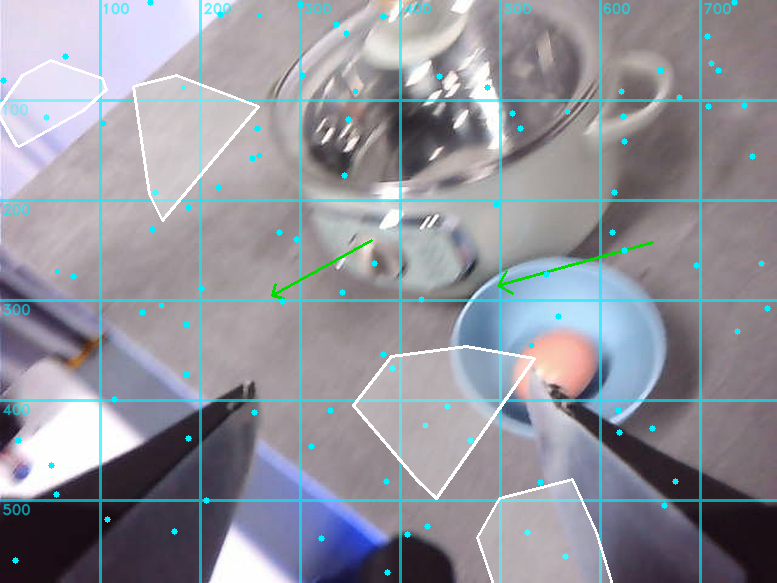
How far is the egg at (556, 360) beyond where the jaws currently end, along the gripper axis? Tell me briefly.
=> Around 19 cm forward.
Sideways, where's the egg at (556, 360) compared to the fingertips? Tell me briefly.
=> Best guess: 10 cm to the right.
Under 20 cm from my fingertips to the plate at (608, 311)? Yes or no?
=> No
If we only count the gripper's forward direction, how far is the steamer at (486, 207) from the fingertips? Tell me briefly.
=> 21 cm more.
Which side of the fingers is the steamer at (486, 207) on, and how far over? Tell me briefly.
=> Should be 5 cm to the right.
